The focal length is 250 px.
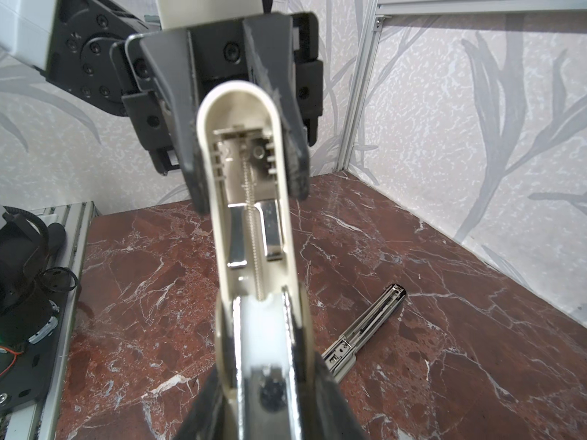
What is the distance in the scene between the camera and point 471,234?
0.59 meters

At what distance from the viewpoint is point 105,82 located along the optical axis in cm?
15.1

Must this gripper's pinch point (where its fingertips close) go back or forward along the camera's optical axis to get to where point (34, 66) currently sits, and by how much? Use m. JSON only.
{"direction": "forward", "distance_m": 0.044}

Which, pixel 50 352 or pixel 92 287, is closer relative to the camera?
pixel 50 352

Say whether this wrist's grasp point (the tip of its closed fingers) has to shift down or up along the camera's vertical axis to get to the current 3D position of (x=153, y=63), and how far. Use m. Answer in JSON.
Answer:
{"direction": "up", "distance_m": 0.104}

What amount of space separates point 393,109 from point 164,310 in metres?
0.69

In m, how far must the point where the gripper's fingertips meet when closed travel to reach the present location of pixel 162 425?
0.26

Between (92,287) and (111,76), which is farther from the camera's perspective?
(92,287)

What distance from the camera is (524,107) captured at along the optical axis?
0.48 m

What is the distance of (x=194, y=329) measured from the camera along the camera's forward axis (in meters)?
0.34

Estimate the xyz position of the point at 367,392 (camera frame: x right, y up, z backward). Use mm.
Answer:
(87, -196, -310)

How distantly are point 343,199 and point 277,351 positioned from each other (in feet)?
2.04

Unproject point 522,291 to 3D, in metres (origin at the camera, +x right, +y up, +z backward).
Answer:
(0.397, -0.118, -0.484)

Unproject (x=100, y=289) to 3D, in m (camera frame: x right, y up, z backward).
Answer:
(-0.309, -0.105, -0.362)

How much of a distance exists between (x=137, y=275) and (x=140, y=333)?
0.11 metres

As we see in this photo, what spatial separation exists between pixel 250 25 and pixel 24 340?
41.5cm

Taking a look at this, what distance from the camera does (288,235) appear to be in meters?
0.07

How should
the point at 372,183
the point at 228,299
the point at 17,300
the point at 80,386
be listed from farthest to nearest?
1. the point at 372,183
2. the point at 80,386
3. the point at 17,300
4. the point at 228,299

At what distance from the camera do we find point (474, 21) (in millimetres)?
514

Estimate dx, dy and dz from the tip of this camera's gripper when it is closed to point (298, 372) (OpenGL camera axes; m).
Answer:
(0.013, 0.011, 0.024)

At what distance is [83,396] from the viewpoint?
0.835ft

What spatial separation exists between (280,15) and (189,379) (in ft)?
1.12

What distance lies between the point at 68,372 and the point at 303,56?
40.2cm

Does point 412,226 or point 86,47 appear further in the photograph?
point 412,226

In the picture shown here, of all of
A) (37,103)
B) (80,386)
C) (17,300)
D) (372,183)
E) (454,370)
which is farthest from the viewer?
(372,183)

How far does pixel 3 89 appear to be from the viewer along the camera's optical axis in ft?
1.27

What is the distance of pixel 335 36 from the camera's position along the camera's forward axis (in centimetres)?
64.7
